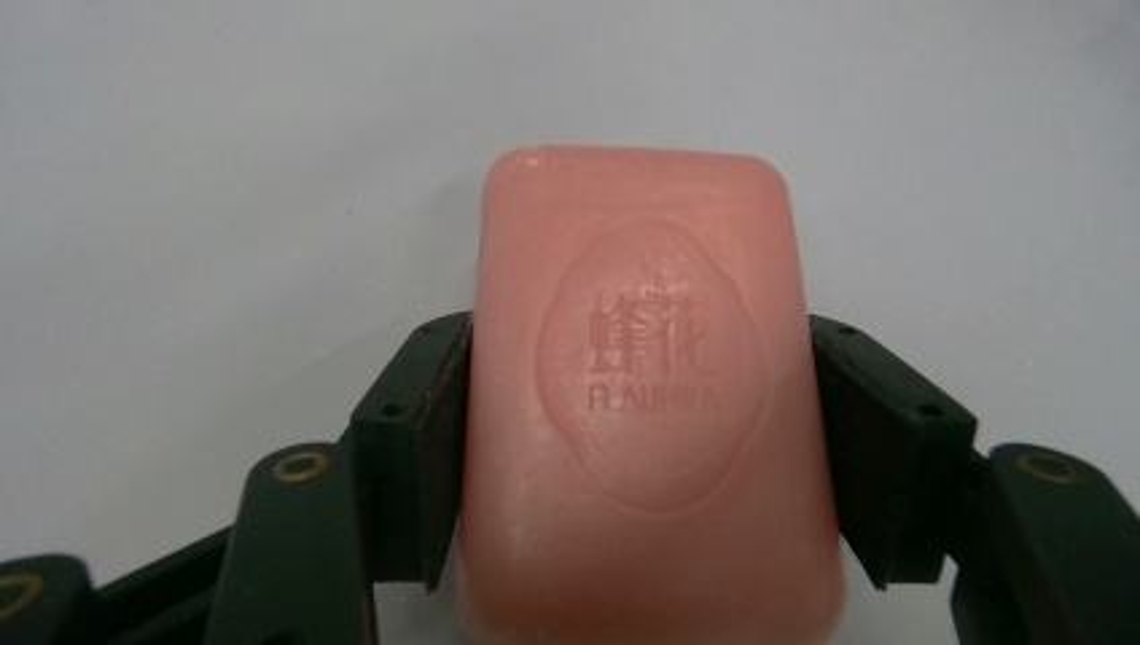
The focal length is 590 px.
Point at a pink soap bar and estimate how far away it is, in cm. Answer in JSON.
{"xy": [652, 536], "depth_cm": 7.3}
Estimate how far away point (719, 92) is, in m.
0.139
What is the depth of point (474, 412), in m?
0.081
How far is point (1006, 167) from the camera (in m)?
0.135
